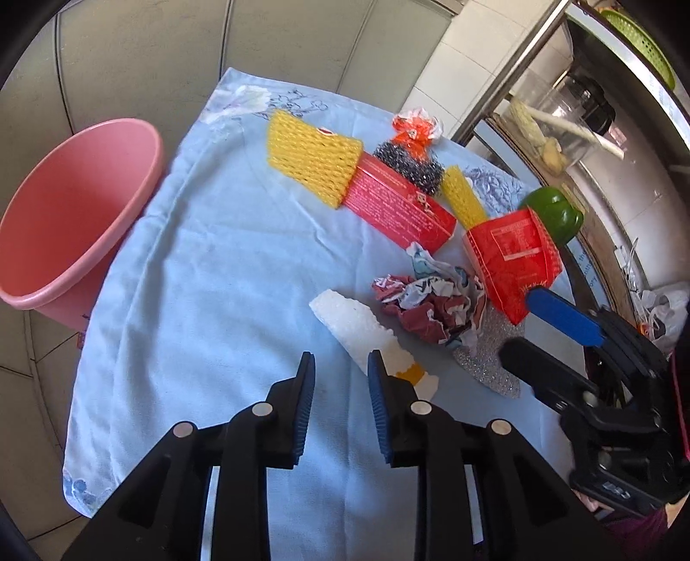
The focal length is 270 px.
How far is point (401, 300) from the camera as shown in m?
0.157

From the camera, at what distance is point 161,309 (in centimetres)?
13.5

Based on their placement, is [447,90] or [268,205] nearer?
[268,205]

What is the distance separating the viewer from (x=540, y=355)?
0.088 meters

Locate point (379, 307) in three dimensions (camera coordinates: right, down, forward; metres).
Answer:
(0.026, 0.010, 0.185)

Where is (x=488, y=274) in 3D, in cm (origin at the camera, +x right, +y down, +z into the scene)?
(11.0, -1.4, 17.9)

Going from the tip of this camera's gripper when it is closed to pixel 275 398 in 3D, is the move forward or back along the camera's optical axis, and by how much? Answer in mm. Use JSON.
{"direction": "back", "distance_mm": 47}

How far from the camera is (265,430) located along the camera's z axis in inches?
2.74

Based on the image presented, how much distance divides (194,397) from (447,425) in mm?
127

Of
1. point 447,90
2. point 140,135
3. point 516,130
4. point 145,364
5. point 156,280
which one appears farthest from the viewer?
point 447,90

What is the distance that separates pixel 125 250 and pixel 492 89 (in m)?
0.623

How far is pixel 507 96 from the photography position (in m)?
0.366

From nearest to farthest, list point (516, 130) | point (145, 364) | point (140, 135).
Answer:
point (145, 364), point (140, 135), point (516, 130)

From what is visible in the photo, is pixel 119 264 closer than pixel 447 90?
Yes

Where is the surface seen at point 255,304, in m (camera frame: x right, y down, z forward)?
(-0.054, 0.007, 0.157)

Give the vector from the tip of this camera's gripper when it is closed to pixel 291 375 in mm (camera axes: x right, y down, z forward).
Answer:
(-30, 13, 16)

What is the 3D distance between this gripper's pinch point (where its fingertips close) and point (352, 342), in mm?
26

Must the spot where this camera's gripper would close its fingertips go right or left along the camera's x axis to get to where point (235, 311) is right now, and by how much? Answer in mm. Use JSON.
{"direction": "left", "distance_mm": 65}

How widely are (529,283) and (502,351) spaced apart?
0.090m

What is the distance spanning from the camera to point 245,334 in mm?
148

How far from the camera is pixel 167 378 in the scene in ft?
0.396

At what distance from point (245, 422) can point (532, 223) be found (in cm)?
22.7

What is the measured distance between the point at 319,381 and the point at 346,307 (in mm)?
47

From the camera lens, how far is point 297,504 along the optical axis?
114 millimetres

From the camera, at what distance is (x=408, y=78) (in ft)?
2.536

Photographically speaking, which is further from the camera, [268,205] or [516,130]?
[516,130]

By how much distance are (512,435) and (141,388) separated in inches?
6.77
